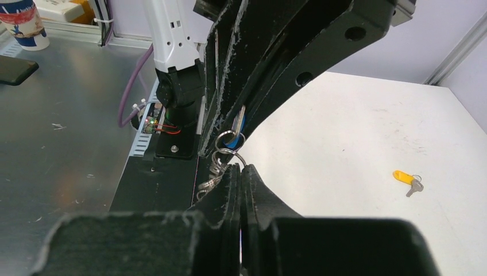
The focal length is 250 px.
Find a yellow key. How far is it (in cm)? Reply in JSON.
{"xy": [406, 178], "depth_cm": 51.6}
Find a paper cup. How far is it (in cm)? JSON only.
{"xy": [19, 14], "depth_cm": 55.2}
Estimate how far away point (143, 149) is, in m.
0.480
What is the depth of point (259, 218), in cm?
7.0
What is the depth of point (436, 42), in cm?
71.4
